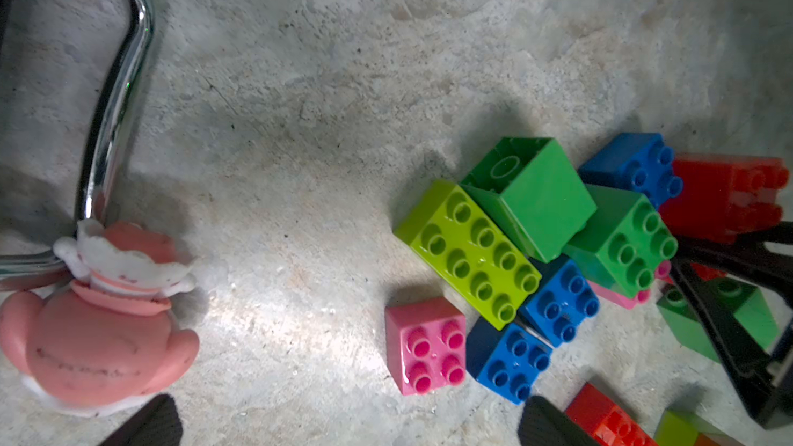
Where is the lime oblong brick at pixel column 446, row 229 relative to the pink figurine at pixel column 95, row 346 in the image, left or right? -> right
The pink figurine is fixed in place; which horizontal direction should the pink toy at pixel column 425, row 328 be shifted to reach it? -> left
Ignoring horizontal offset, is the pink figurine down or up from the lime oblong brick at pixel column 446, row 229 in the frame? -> down
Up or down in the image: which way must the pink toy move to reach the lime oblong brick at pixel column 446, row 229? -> up
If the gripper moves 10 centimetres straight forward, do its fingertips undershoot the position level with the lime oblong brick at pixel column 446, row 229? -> no
